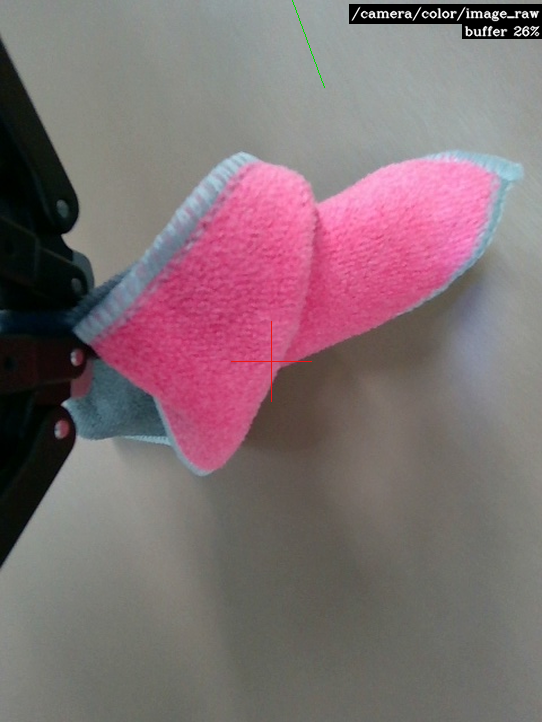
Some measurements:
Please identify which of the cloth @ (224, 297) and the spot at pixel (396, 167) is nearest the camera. cloth @ (224, 297)
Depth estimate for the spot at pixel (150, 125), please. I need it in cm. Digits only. 24.1
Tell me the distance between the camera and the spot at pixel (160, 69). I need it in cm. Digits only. 23.9
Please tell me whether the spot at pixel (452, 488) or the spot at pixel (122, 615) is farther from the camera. spot at pixel (122, 615)
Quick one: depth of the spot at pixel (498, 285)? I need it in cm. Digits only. 17.0
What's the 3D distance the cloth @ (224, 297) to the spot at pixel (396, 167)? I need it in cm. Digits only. 7.3
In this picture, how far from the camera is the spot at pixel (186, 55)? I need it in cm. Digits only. 23.3
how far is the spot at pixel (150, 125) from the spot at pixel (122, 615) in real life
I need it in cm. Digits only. 27.3
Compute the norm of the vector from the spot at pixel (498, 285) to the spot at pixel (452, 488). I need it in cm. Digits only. 8.2
